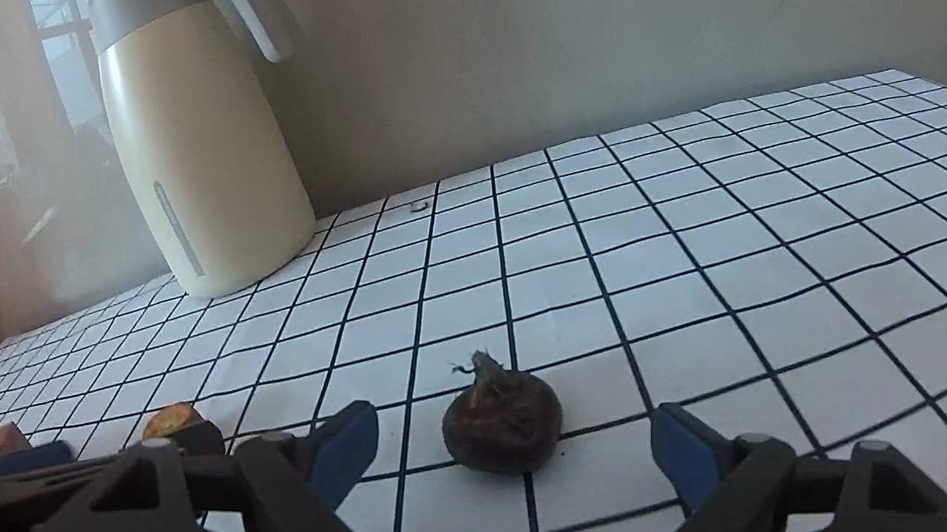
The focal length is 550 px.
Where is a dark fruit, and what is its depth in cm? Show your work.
Pixel: (505, 423)
Endpoints: (454, 399), (555, 447)
Span in the image = sqrt((555 - 454)**2 + (447 - 399)**2) = 112 px
Actual span ~ 3.7 cm
Depth = focal length * actual span / span in the image = 550 * 3.7 / 112 = 18.2 cm
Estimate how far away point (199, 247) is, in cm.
34.8
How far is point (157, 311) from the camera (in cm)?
39.4
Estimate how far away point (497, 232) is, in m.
0.337
